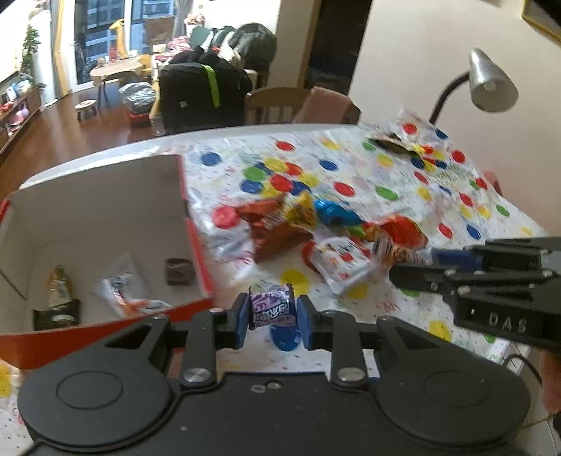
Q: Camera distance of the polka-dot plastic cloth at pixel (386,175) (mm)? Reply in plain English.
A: From the viewpoint of this photo, the polka-dot plastic cloth at pixel (386,175) is 559 mm away.
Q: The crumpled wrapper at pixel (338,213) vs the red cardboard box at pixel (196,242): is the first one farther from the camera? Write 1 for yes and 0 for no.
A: 1
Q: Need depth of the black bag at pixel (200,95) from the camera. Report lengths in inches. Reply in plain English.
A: The black bag at pixel (200,95) has a depth from the camera of 63.6 in.
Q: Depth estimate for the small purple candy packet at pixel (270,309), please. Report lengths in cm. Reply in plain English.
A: The small purple candy packet at pixel (270,309) appears at a camera distance of 14.3 cm.
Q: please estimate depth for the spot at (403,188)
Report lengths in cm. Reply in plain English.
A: Seen from the camera, the spot at (403,188) lies at a depth of 52.8 cm.
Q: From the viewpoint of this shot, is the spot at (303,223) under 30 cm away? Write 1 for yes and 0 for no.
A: 0
